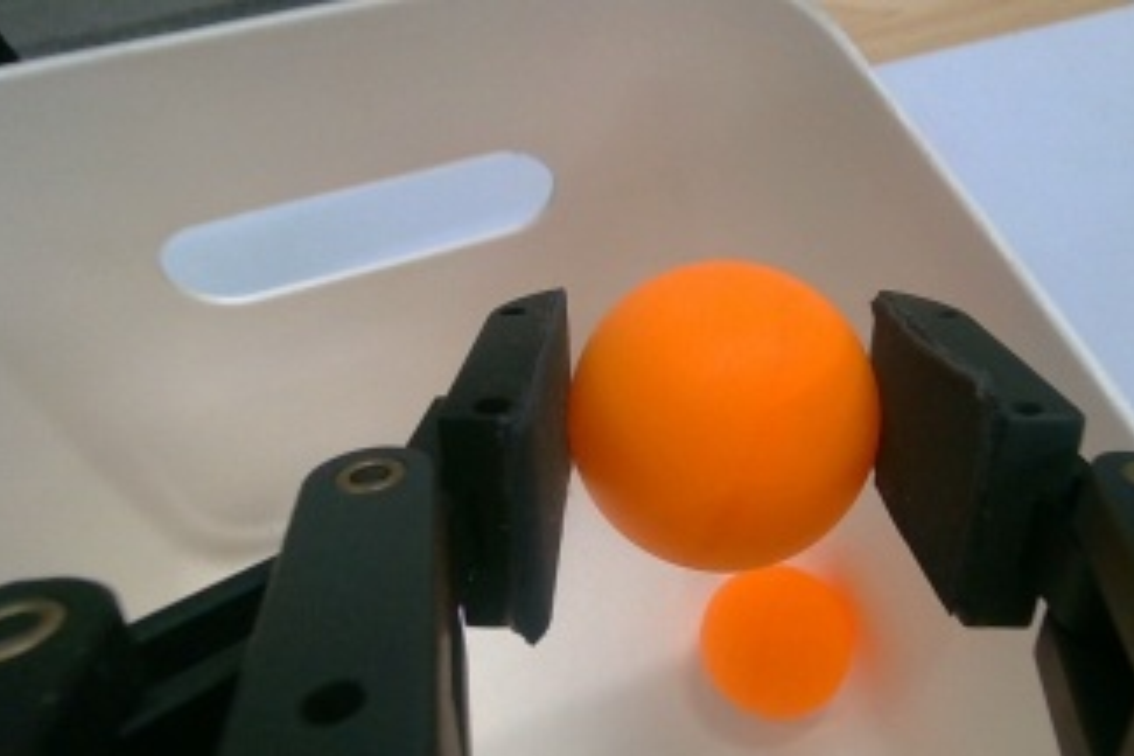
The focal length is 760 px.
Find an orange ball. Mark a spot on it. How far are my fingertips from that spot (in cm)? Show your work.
Where the fingertips would meet: pixel (705, 387), depth ~ 10.8 cm
Orange ball: pixel (726, 393), depth ~ 9.8 cm
Forward = object depth - fingertip depth = 9.8 - 10.8 = -1.0 cm
Right of the fingertips ~ 0.2 cm
Down from the fingertips ~ 0.1 cm
Distance = sqrt(forward**2 + right**2 + down**2) = sqrt((-1.0)**2 + 0.2**2 + 0.1**2) = 1.0 cm
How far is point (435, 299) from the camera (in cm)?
19.2
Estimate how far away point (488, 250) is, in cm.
18.4
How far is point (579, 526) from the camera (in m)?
0.237
